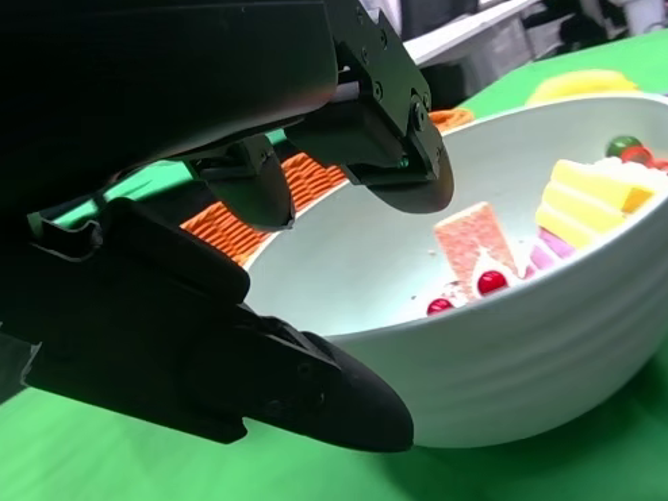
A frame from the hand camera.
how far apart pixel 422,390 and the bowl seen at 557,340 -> roughly 0.039 m
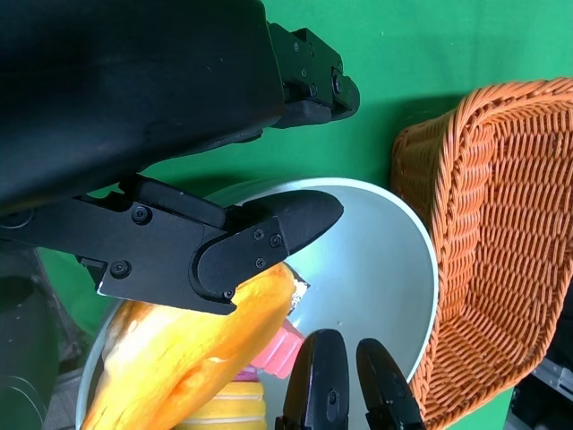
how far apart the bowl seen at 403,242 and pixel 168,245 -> roughly 0.139 m
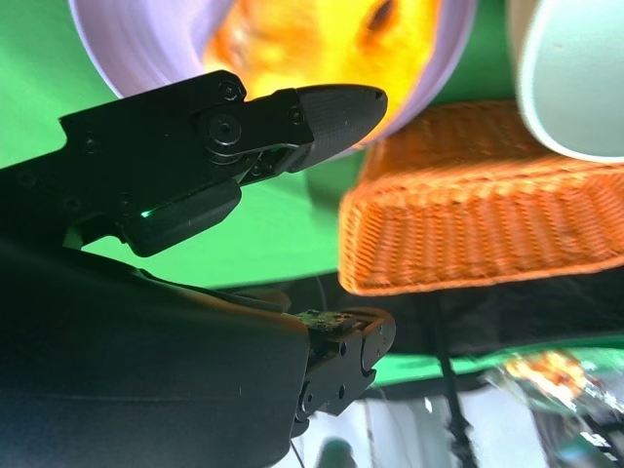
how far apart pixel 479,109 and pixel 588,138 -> roughly 0.098 m
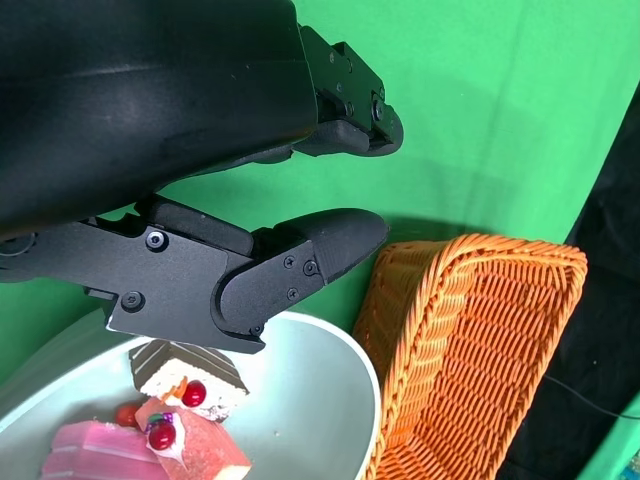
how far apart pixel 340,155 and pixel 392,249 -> roughly 0.076 m
